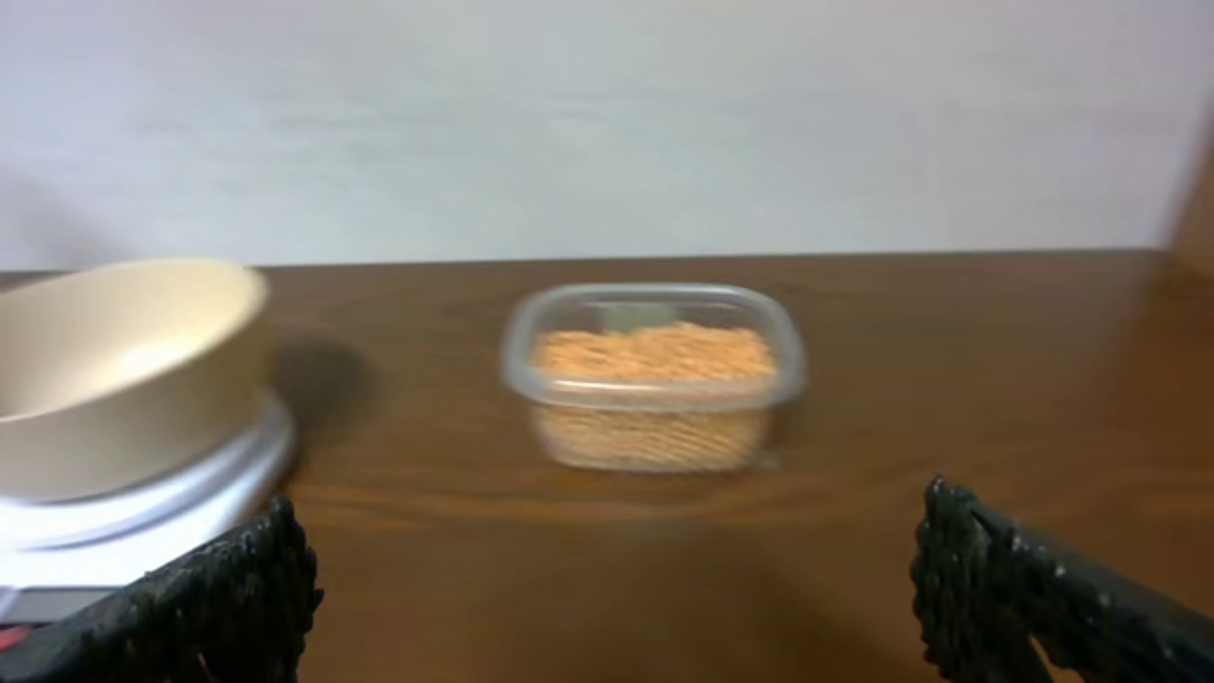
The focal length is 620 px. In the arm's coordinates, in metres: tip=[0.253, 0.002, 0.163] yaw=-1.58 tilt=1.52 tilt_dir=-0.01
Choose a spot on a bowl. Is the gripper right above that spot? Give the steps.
Bowl: at (133, 338)
Spot straight below the gripper: below the picture
Gap right in the picture ≈ -0.294 m
Gap up in the picture ≈ 0.263 m
Picture right, in the arm's axes = (cos(yaw), sin(yaw)) = (cos(-1.58), sin(-1.58)) = (-0.009, -1.000)
Picture up, in the arm's axes = (-sin(yaw), cos(yaw)) = (1.000, -0.009)
Move = gap right × picture right + gap up × picture up = -0.294 × (-0.009, -1.000) + 0.263 × (1.000, -0.009) = (0.266, 0.292) m
Goal = tip + move = (0.253, 0.002) + (0.266, 0.292) = (0.519, 0.294) m
Distance to move = √(0.266² + 0.292²) = 0.395 m
Lined up (within 0.02 m)? 0.395 ≥ 0.02, so no
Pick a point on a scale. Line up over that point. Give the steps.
Scale: at (82, 547)
Spot straight below the gripper: below the picture
Gap right in the picture ≈ -0.254 m
Gap up in the picture ≈ 0.141 m
Picture right, in the arm's axes = (cos(yaw), sin(yaw)) = (cos(-1.58), sin(-1.58)) = (-0.009, -1.000)
Picture up, in the arm's axes = (-sin(yaw), cos(yaw)) = (1.000, -0.009)
Move = gap right × picture right + gap up × picture up = -0.254 × (-0.009, -1.000) + 0.141 × (1.000, -0.009) = (0.143, 0.253) m
Goal = tip + move = (0.253, 0.002) + (0.143, 0.253) = (0.396, 0.255) m
Distance to move = √(0.143² + 0.253²) = 0.291 m
Lined up before moving (within 0.02 m)? 0.291 ≥ 0.02, so no
